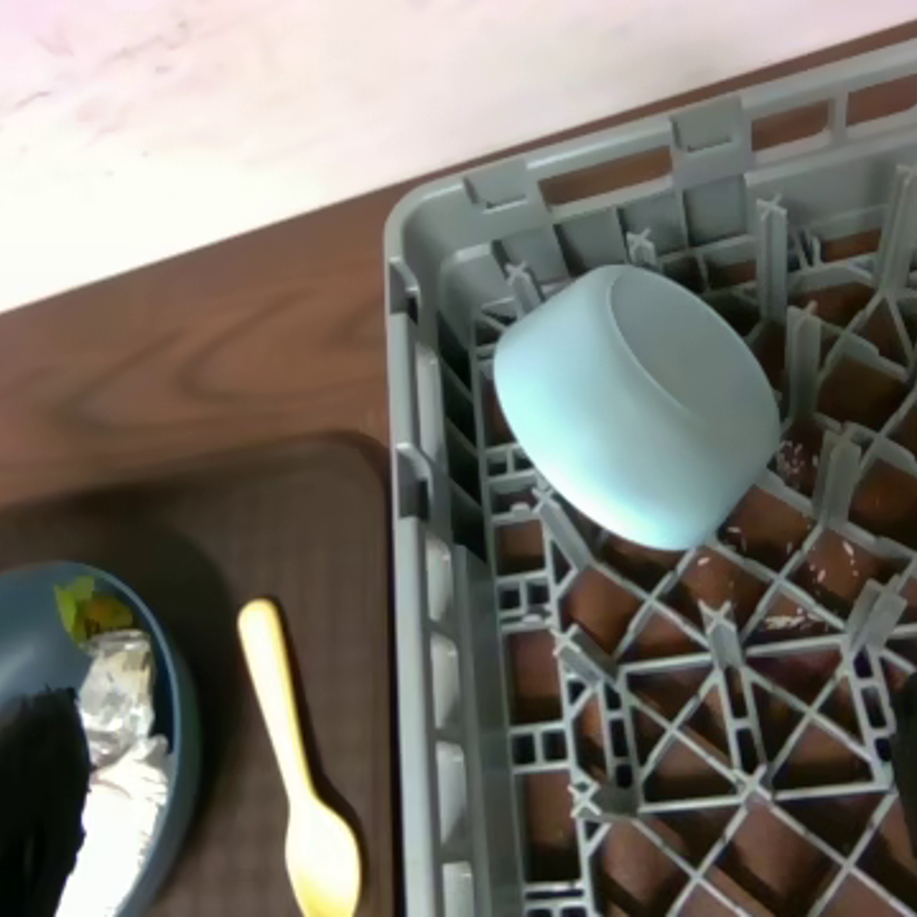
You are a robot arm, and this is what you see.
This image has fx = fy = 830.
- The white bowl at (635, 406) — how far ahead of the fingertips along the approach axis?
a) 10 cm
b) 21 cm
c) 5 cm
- b
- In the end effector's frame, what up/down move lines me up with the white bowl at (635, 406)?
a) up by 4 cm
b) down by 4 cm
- b
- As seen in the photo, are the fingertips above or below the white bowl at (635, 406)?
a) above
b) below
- b
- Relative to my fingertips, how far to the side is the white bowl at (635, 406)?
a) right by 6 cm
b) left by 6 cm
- a
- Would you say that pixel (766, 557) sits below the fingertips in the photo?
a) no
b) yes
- a
